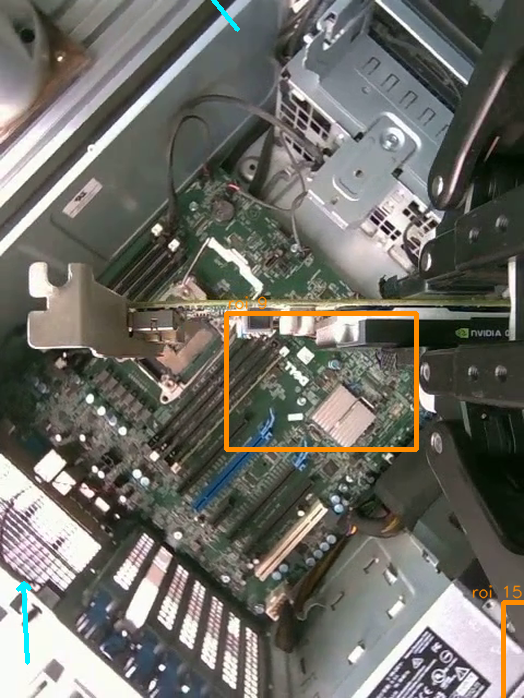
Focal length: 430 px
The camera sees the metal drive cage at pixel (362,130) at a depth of 324 mm.
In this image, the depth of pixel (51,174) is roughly 246 mm.
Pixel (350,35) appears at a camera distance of 304 mm.
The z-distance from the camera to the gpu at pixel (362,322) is 132 mm.
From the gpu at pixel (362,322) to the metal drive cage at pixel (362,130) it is 253 mm.
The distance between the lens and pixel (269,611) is 365 mm.
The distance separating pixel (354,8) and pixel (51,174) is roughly 222 mm.
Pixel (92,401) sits 383 mm from the camera.
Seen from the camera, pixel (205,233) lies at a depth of 397 mm.
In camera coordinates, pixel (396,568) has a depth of 304 mm.
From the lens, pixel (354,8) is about 278 mm away.
